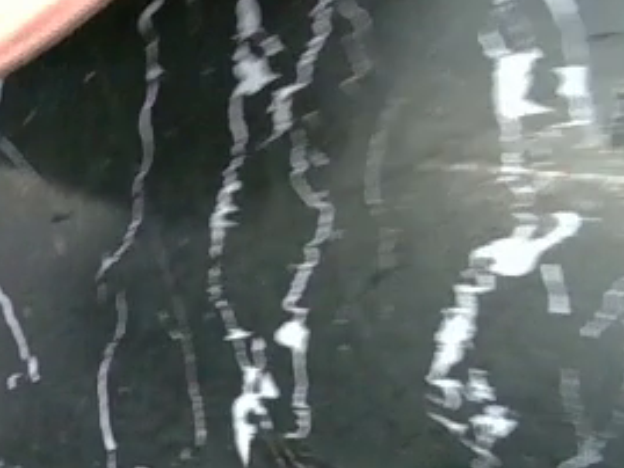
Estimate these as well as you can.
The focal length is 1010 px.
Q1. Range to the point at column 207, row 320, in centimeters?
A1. Estimated at 27.0cm.

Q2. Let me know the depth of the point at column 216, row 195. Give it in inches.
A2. Around 10.7in.

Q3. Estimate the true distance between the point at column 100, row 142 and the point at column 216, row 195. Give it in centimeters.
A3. Just about 4.0cm.

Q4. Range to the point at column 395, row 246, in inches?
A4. Around 10.1in.

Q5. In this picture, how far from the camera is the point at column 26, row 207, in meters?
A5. That's 0.290m.

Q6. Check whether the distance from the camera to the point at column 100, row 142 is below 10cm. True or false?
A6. false

